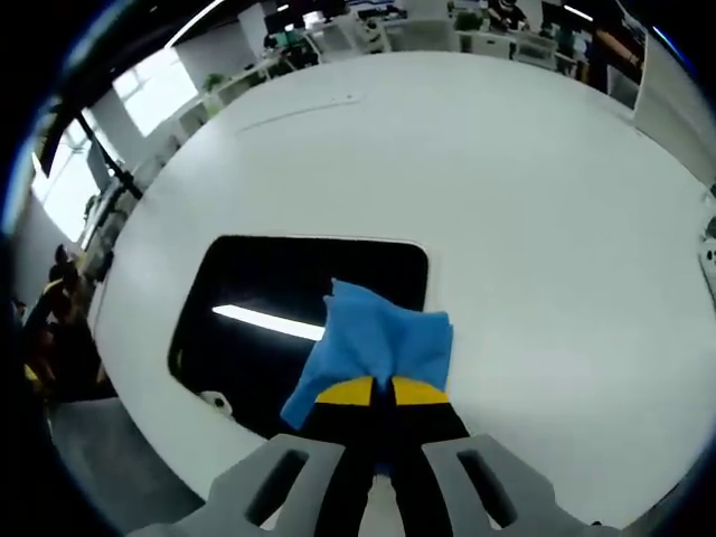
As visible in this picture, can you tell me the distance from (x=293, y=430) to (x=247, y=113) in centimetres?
73.0

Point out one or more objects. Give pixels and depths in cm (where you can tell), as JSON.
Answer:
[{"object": "floor", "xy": [100, 459]}, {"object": "dark rectangular mirror", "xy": [281, 291]}, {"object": "blue cleaning cloth", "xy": [374, 340], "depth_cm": 11.7}, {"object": "white round table", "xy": [502, 179], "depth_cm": 18.9}]

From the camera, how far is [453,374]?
0.126 meters

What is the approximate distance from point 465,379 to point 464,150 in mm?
224

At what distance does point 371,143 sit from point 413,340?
233 millimetres

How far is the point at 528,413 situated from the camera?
10.2cm

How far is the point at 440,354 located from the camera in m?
0.112

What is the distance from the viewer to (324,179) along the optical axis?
0.232 m

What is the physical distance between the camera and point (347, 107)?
0.325 meters

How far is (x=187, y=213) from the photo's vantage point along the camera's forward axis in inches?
11.17

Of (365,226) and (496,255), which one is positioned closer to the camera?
(496,255)

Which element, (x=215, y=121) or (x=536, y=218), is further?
(x=215, y=121)

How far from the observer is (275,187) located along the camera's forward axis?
9.68 inches

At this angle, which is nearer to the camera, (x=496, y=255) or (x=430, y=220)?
(x=496, y=255)

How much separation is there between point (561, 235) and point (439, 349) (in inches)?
5.92

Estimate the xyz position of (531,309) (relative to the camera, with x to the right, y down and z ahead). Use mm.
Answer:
(109, 24, 132)

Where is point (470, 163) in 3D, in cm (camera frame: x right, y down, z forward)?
(10.1, -11.2, 20.5)

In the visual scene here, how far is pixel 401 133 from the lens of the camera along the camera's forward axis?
0.252m
